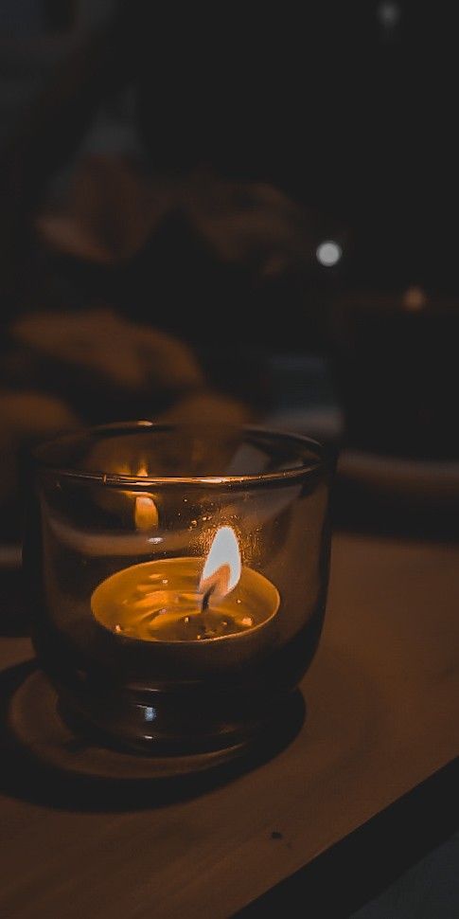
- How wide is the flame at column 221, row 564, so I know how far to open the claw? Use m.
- A grasp on the flame at column 221, row 564 requires a jaw opening of about 0.007m.
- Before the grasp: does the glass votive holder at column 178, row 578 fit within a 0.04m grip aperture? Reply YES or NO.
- NO.
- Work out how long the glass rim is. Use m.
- The longest measurement of the glass rim is around 0.058m.
